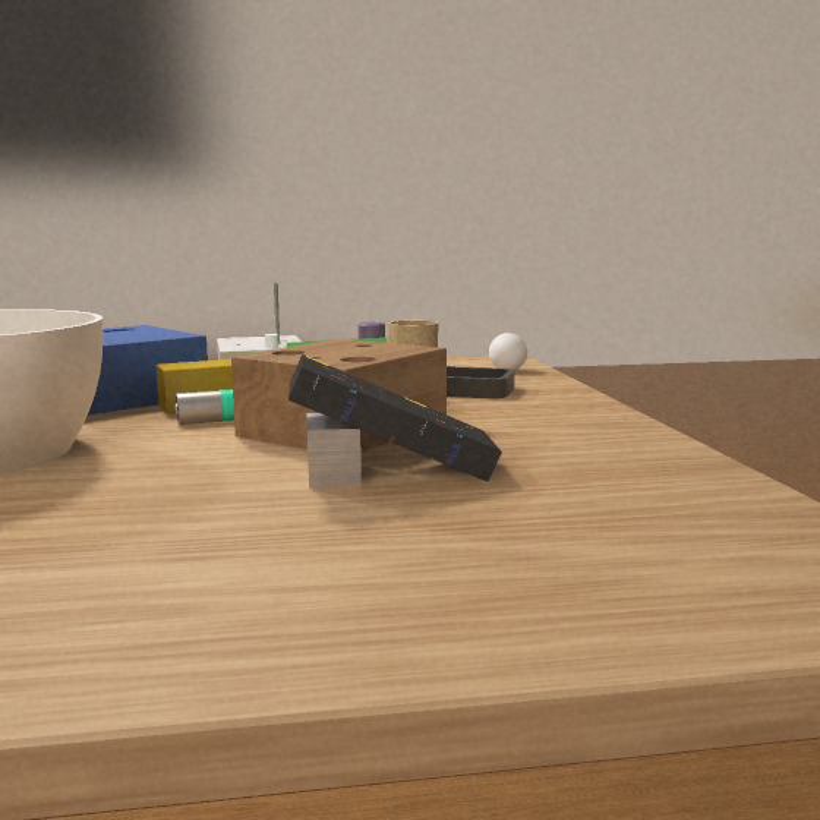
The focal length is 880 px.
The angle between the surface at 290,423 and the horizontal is 90°.
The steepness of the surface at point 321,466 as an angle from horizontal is 90°.
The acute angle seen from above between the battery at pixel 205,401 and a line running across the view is 20°.
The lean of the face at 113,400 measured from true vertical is 0°.
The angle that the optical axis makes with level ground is 12°.
